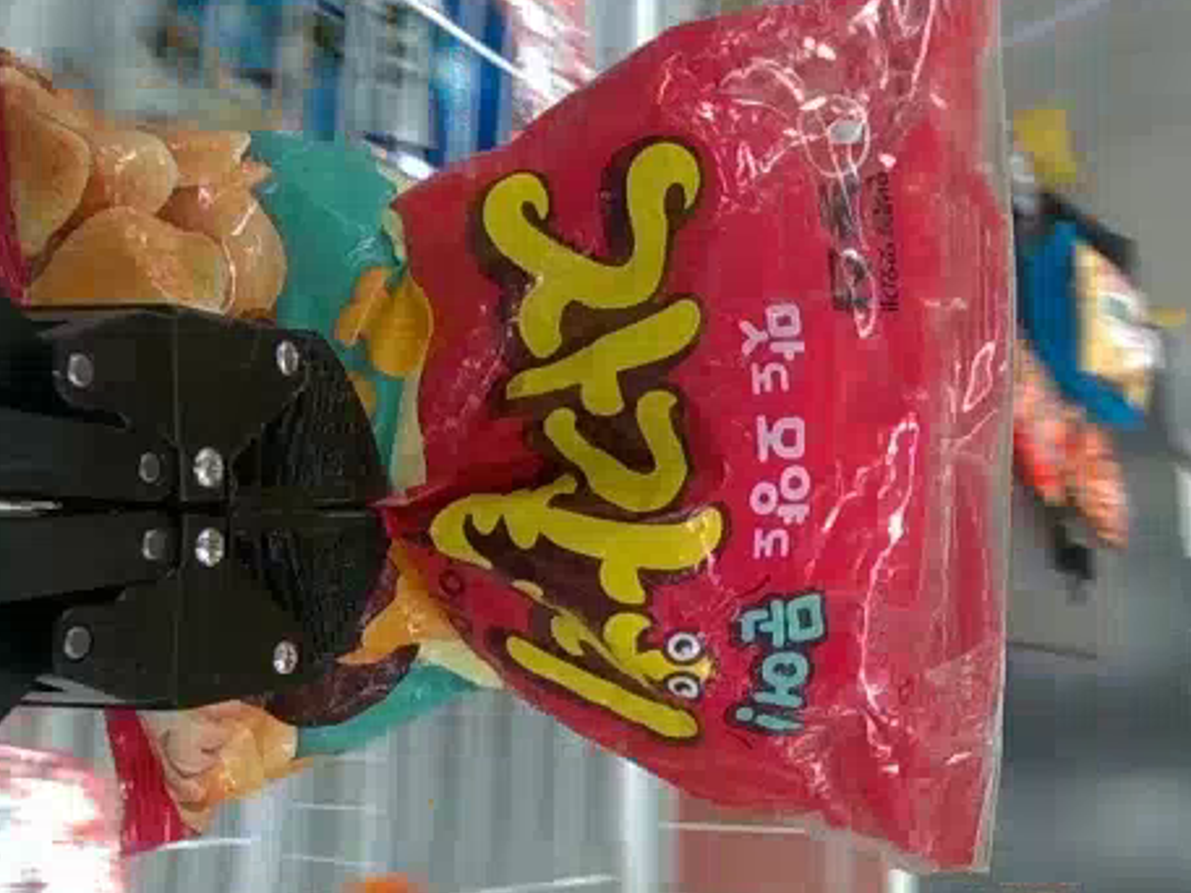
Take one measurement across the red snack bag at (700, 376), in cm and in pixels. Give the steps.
Real span ≈ 13.1 cm
Opposite edges: (693, 793), (707, 23)
Apparent span = √((707 - 693)² + (793 - 23)²) = 770 px
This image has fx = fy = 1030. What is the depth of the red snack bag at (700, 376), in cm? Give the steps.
Depth = focal length · real span / apparent span = 1030 · 13.1 / 770 = 17.5 cm
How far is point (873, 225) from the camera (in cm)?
16.9
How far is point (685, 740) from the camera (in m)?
0.18
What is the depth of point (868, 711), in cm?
17.6
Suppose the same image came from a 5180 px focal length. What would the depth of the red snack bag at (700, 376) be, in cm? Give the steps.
Depth = focal length · real span / apparent span = 5180 · 13.1 / 770 = 88.1 cm
